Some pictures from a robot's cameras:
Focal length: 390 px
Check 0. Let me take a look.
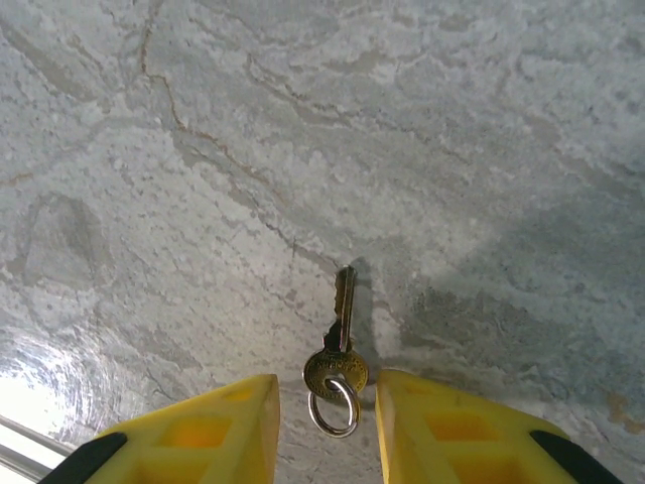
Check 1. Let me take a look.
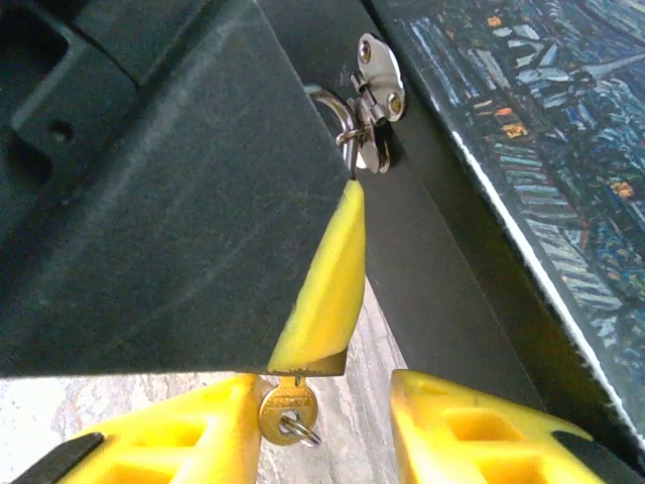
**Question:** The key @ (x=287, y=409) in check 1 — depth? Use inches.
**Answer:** 3

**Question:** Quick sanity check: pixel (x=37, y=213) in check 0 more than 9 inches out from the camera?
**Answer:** nope

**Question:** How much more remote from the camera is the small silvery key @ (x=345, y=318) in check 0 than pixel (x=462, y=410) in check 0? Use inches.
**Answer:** 1

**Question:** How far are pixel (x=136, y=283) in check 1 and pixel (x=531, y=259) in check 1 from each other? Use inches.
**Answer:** 3

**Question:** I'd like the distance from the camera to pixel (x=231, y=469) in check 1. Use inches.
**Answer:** 3

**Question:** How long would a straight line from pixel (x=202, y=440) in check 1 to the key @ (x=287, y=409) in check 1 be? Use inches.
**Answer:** 1

